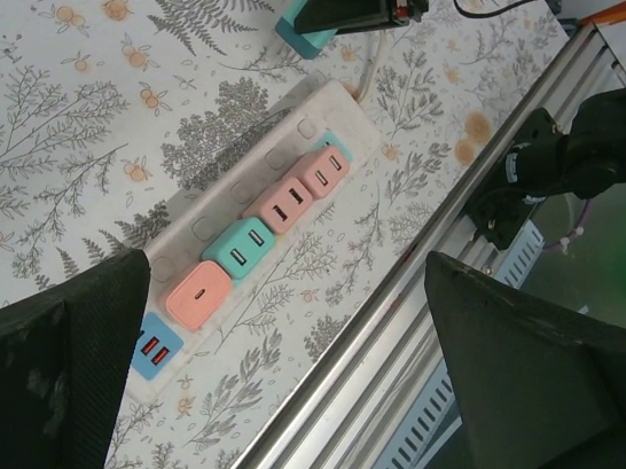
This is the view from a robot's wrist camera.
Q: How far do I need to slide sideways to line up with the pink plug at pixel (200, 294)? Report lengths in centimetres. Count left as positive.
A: 5.3
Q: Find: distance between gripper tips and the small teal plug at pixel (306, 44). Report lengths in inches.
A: 11.5
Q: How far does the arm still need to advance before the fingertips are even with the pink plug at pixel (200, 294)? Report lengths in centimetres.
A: 5.7
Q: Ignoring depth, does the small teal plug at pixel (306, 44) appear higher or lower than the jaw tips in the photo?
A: higher
